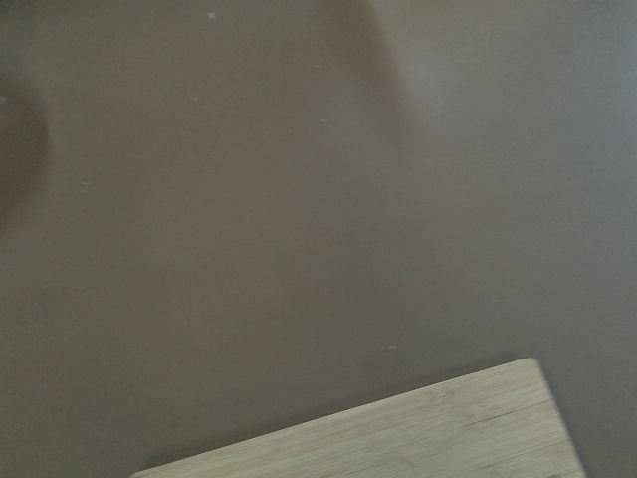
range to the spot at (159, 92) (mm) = 438
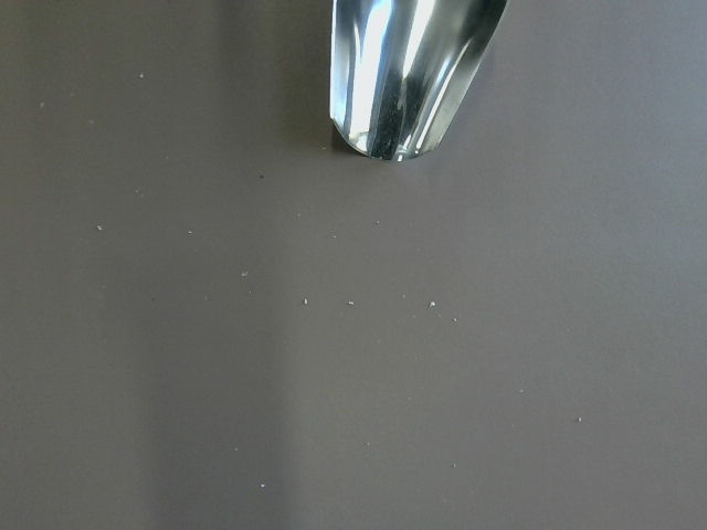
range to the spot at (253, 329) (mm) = 326
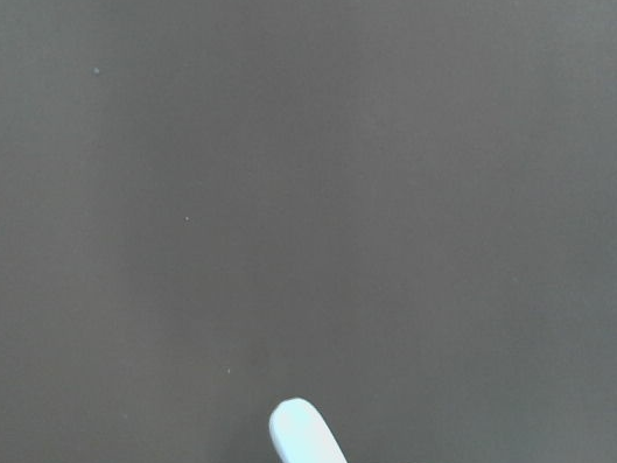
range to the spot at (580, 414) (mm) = 210
